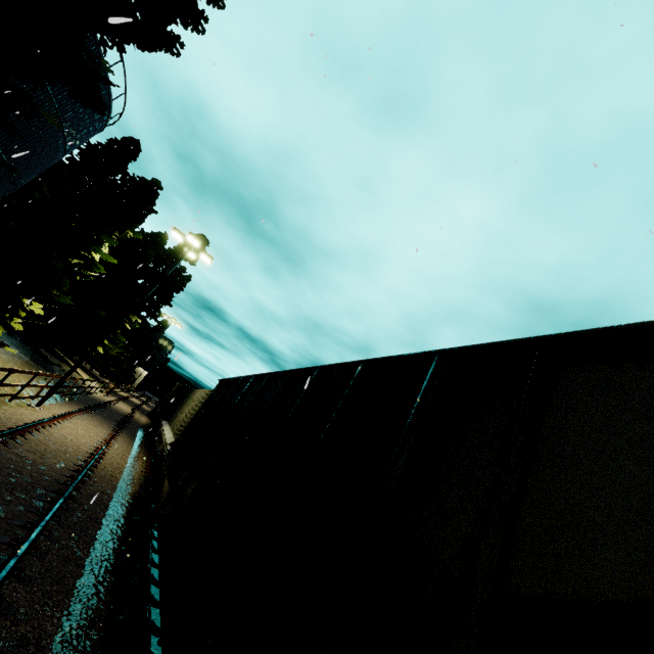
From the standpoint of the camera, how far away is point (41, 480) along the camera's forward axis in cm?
748

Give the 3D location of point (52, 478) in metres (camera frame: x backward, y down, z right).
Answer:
(-7.92, 3.68, -6.65)

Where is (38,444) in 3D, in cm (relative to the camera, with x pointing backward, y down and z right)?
(-952, 341, -841)

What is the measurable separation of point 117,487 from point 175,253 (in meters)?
29.3

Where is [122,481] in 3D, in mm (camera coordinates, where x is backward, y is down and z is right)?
(-11148, 5278, -6985)

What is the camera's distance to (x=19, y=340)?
20.2 meters

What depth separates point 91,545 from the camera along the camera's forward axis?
6.45 metres

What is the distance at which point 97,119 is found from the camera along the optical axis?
17781mm

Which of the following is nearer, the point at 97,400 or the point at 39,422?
the point at 39,422

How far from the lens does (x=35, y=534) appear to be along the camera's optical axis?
16.7 feet

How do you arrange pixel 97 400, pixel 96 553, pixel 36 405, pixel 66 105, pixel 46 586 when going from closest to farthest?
pixel 46 586
pixel 96 553
pixel 36 405
pixel 66 105
pixel 97 400

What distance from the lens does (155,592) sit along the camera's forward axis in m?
6.06

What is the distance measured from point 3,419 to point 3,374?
5133 millimetres

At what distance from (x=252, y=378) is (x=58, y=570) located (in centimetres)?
441

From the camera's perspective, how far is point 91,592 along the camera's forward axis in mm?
5156

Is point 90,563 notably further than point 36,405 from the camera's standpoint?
No

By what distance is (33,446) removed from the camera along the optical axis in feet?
30.0

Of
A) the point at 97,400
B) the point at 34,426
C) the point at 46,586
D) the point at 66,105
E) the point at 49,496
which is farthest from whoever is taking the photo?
the point at 97,400

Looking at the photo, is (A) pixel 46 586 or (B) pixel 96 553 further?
(B) pixel 96 553

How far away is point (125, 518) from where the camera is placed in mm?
8359

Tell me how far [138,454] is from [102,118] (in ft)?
60.1

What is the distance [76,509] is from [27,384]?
7891mm

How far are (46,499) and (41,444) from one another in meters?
3.95
